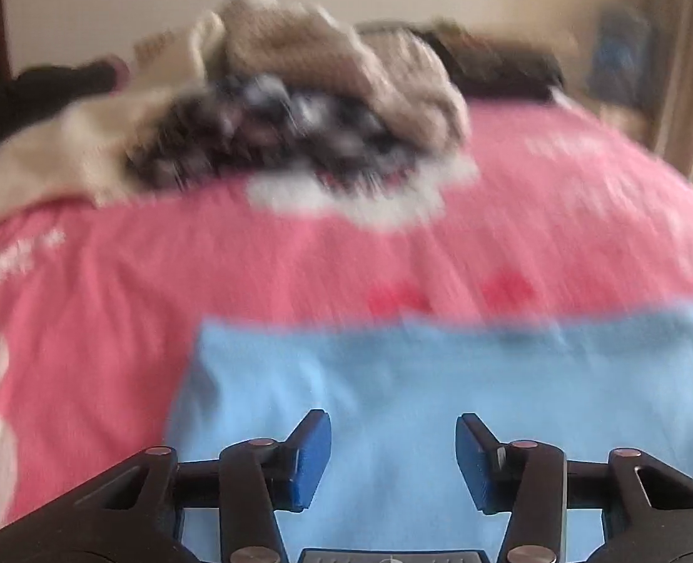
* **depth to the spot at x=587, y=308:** 30.9 cm.
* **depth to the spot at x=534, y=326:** 28.1 cm.
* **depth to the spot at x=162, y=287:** 31.7 cm.
